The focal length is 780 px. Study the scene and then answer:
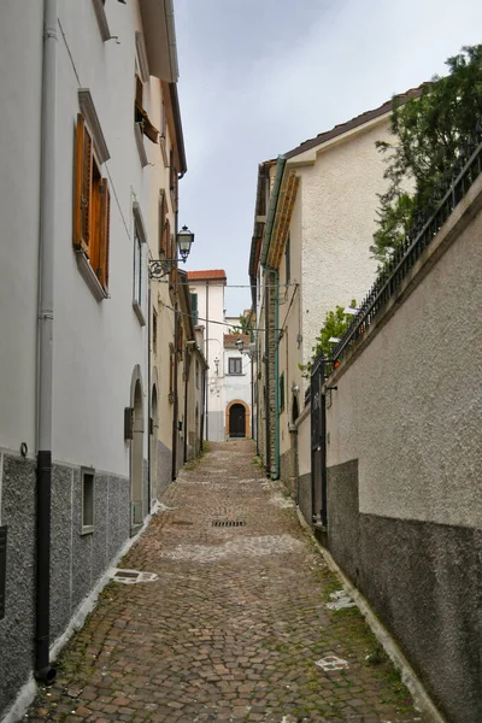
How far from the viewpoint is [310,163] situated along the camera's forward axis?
1575 centimetres

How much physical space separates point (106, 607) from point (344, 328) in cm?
659

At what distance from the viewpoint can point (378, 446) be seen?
6598mm

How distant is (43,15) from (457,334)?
3.89m

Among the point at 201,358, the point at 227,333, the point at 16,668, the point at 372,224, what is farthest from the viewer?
the point at 227,333

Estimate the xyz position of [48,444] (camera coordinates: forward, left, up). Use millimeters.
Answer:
(5504, 1354, -582)

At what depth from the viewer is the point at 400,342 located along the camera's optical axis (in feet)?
18.9

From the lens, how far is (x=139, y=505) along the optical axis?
12.3 metres

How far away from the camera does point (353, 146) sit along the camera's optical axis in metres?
16.1

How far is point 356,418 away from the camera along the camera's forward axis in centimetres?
785

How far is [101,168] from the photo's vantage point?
834cm

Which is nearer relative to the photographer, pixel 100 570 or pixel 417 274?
pixel 417 274

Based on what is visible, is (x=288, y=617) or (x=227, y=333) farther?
(x=227, y=333)

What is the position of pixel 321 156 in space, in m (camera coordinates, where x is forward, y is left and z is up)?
(15.92, -1.63, 4.19)

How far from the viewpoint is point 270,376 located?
906 inches

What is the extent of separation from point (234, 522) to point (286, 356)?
6.57 metres

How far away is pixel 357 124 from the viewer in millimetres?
16000

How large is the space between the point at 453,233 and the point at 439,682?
2565mm

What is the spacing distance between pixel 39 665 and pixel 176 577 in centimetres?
381

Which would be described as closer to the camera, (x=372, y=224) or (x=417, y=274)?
(x=417, y=274)

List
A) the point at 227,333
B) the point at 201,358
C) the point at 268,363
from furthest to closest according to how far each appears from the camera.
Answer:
the point at 227,333, the point at 201,358, the point at 268,363

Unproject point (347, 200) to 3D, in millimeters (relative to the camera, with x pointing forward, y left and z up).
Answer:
(15875, -2167, 3269)

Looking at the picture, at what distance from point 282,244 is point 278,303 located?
1772mm
